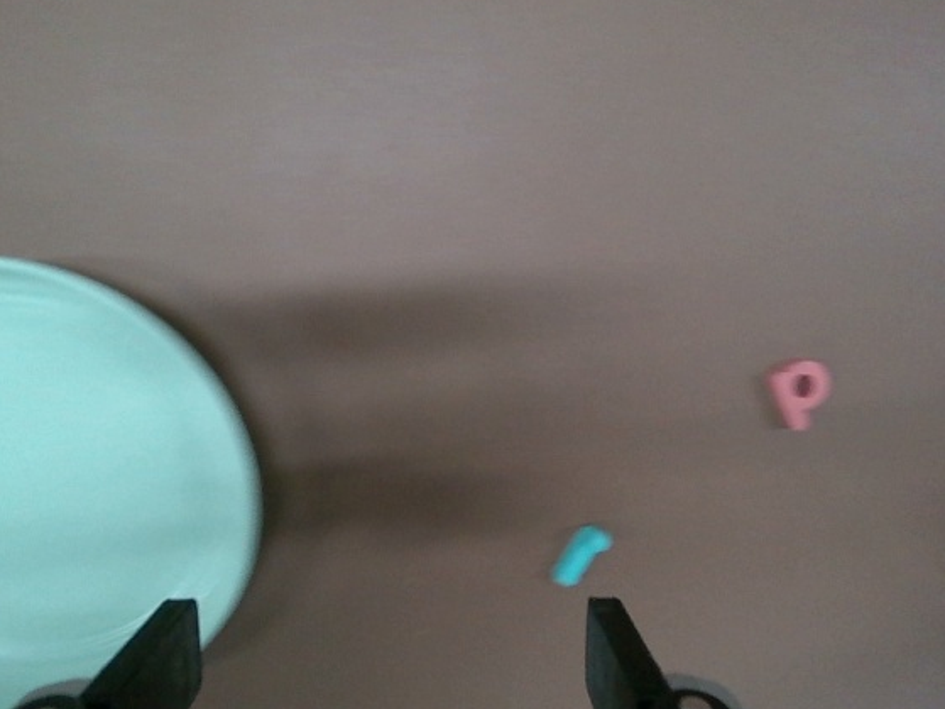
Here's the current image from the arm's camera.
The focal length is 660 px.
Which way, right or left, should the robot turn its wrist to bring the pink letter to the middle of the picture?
right
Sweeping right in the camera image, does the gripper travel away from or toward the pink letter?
toward
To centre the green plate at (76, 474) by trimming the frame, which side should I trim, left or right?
right
